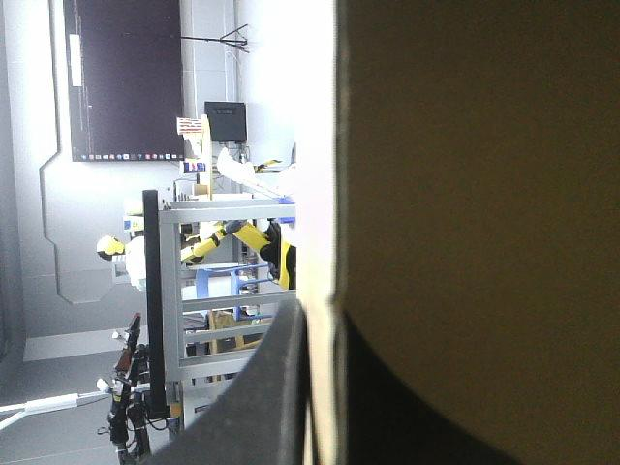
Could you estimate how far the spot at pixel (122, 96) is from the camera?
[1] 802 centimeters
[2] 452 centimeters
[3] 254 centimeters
[2] 452 centimeters
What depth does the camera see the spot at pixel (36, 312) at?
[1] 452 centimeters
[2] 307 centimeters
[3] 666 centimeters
[1] 452 centimeters
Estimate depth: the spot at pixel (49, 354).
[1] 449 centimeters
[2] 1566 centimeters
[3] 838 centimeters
[1] 449 centimeters
